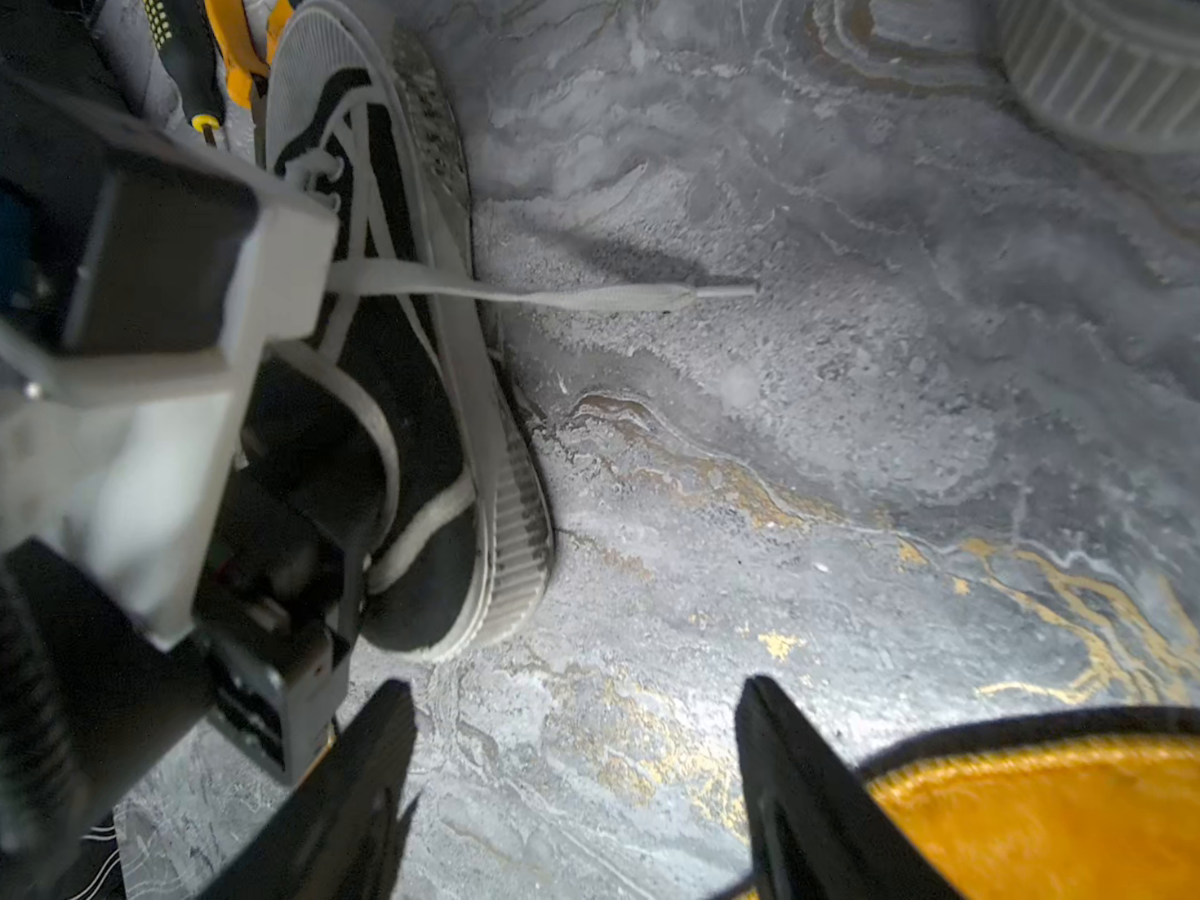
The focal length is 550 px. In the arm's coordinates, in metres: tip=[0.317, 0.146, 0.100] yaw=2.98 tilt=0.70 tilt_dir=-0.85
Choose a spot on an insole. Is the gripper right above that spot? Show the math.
Insole: at (1136, 819)
Spot straight below the gripper: (745, 563)
Gap right in the image ≈ 0.089 m
Gap up in the image ≈ -0.035 m
Image right, in the arm's axes = (cos(yaw), sin(yaw)) = (cos(2.98), sin(2.98)) = (-0.987, 0.161)
Image up, in the arm's axes = (-sin(yaw), cos(yaw)) = (-0.161, -0.987)
Move = gap right * image right + gap up * image up = 0.089 * (-0.987, 0.161) + (-0.035) * (-0.161, -0.987) = (-0.082, 0.049) m
New position = tip + move = (0.317, 0.146) + (-0.082, 0.049) = (0.235, 0.195) m
Length of the move = sqrt((-0.082)^2 + 0.049^2) = 0.096 m
Lined up (within 0.02 m)? 0.096 >= 0.02, so no
